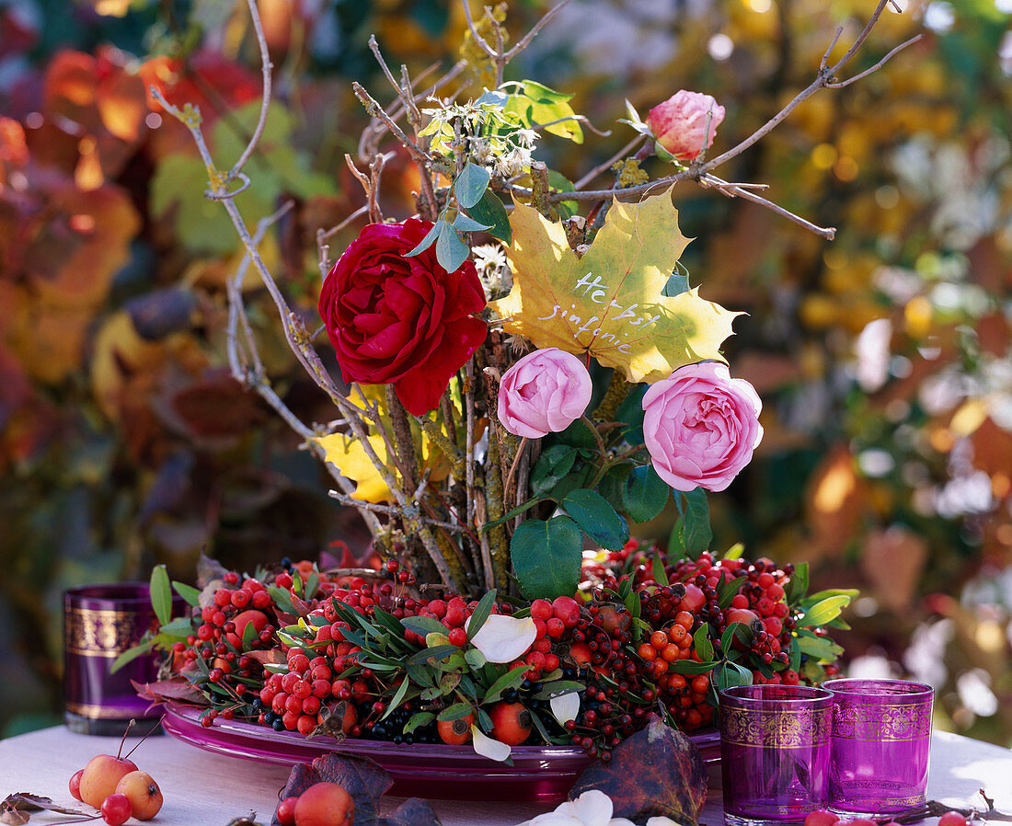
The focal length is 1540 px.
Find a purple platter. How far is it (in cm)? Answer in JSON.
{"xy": [408, 761], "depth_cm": 83.8}
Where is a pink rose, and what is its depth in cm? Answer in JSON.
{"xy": [700, 426], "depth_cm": 84.7}
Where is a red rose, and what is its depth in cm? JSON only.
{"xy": [401, 314], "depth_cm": 83.7}
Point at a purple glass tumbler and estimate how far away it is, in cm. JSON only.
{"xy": [97, 657], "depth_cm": 104.7}
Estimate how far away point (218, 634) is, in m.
0.932
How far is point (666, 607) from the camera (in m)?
0.904
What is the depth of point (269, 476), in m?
1.349
